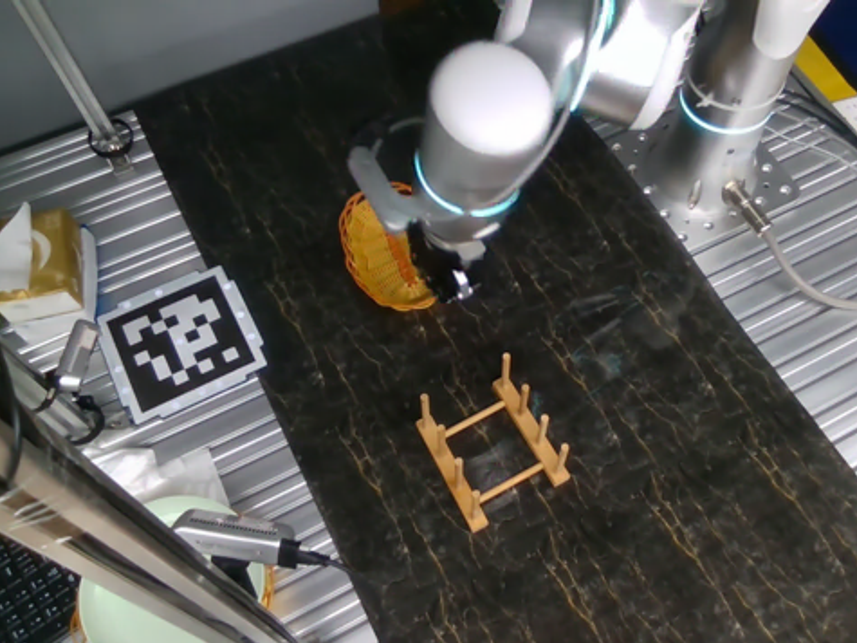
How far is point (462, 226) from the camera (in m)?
0.774
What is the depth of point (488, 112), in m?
0.598
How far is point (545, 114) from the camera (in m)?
0.615
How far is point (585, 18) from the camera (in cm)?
69.1
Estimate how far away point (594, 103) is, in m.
0.736
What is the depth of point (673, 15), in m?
0.686
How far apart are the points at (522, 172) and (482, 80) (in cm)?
11.9
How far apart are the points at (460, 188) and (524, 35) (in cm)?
14.3
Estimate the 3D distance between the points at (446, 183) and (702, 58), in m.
0.470
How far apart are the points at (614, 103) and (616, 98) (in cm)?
0.7
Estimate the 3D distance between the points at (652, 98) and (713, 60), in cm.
32.7
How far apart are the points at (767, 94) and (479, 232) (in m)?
0.458
